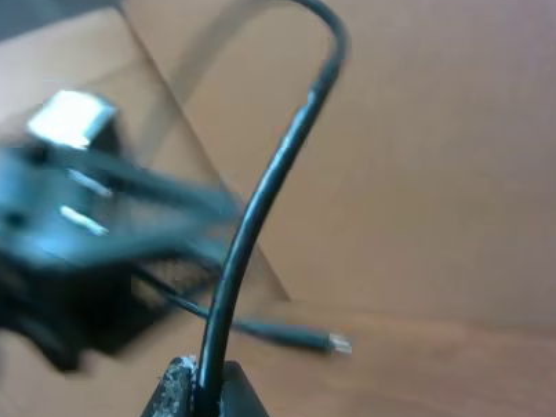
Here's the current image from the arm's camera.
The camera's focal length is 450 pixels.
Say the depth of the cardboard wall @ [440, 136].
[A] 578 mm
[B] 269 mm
[A] 578 mm
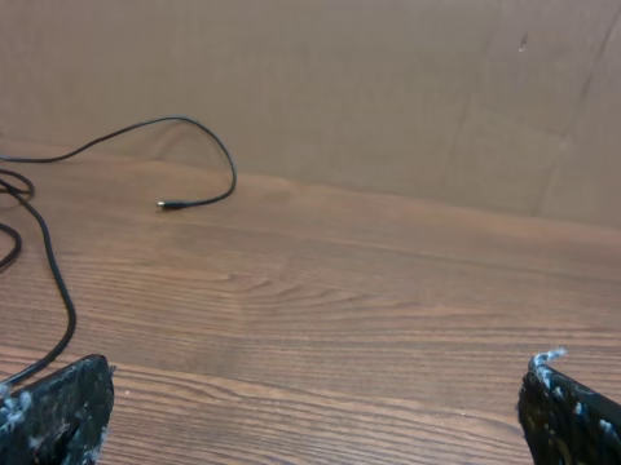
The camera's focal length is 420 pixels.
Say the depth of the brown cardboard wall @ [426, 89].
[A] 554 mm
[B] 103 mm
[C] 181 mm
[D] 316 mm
[A] 554 mm
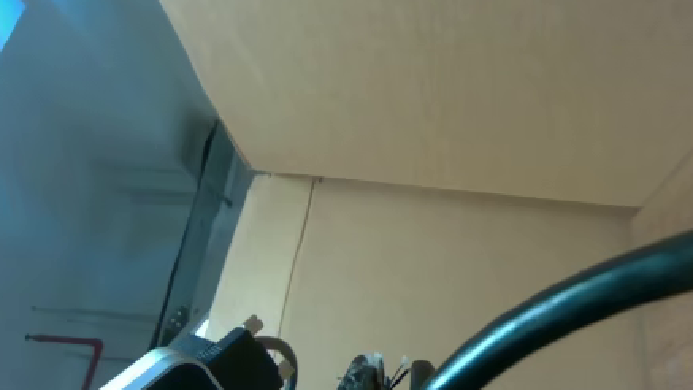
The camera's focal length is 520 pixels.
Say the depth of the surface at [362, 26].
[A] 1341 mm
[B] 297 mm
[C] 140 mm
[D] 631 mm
[D] 631 mm
